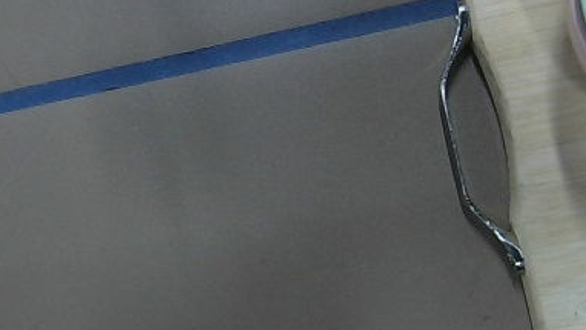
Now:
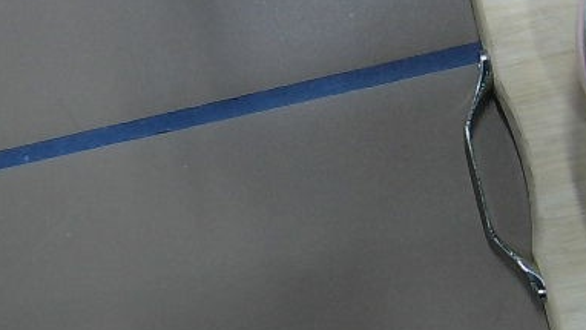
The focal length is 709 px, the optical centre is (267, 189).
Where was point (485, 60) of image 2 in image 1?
[463, 11]
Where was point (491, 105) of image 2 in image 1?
[468, 61]
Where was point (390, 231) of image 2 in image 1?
[358, 198]
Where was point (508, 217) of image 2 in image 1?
[485, 183]
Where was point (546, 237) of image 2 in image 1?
[526, 204]
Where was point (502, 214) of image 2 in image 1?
[478, 180]
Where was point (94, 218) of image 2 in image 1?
[34, 184]
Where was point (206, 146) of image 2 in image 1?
[158, 105]
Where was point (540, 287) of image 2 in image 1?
[518, 259]
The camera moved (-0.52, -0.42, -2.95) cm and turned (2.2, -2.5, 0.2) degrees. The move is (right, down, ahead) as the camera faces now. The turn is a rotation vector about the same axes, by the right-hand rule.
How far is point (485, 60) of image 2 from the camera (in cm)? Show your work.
Match in image 1: (463, 11)
Lens distortion: small
Without the rotation = (463, 11) rotated by (-2.2, 2.5, -0.2) degrees = (494, 37)
Parallax in y = 37 - 60 = -23 px
Pixels from centre = 37 - 189 = -152 px
Depth = (focal length * move down - pixels from centre * move ahead) / parallax = (709 * (-0.42) - (-152) * (-2.95)) / (-23) = (-297.78 - 448.4) / (-23) = -746.18 / (-23) = 32.4 cm
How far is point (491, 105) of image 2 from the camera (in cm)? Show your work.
Match in image 1: (468, 61)
Lens distortion: small
Without the rotation = (468, 61) rotated by (-2.2, 2.5, -0.2) degrees = (500, 87)
Parallax in y = 87 - 105 = -18 px
Pixels from centre = 87 - 189 = -102 px
Depth = (focal length * move down - pixels from centre * move ahead) / parallax = (709 * (-0.42) - (-102) * (-2.95)) / (-18) = (-297.78 - 300.9) / (-18) = -598.68 / (-18) = 33.3 cm
